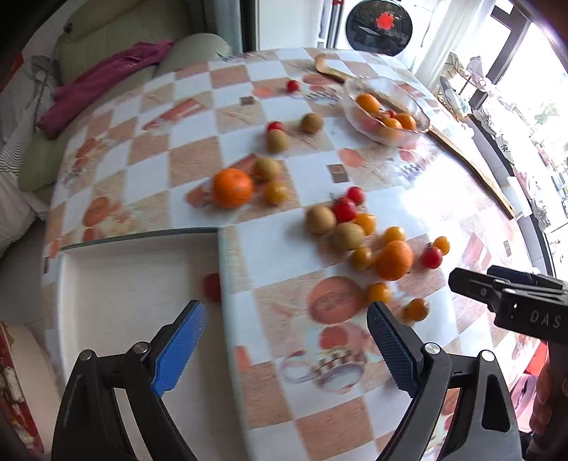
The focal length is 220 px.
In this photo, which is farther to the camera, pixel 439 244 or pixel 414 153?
pixel 414 153

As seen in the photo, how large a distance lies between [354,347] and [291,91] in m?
0.34

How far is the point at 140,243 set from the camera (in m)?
0.17

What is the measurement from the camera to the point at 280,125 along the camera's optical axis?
8.92 inches

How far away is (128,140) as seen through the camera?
0.774 ft

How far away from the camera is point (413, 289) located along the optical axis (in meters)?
0.19

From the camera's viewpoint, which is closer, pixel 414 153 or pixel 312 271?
pixel 312 271

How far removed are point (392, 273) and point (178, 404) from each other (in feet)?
0.73

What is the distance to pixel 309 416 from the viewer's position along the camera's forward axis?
14.6 cm

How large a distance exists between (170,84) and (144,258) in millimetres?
318

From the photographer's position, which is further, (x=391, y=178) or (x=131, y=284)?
(x=391, y=178)

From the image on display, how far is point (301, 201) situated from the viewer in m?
0.21

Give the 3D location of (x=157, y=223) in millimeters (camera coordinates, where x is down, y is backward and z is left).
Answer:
(-19, -197, 132)

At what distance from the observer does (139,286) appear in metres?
0.17

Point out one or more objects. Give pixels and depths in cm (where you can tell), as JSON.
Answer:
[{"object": "green sofa", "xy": [117, 32]}, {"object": "clear glass bowl", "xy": [384, 111]}, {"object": "magenta cloth", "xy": [106, 80]}, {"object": "shallow white tray", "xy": [106, 248], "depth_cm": 16.6}, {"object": "checkered table", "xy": [408, 198], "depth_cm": 22.4}, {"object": "round red tomato", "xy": [211, 286], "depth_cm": 17.8}]

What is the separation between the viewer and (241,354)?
0.537 ft

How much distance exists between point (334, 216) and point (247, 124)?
6.42 inches

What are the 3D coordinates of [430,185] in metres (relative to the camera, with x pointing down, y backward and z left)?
(-0.073, -0.234, -0.186)
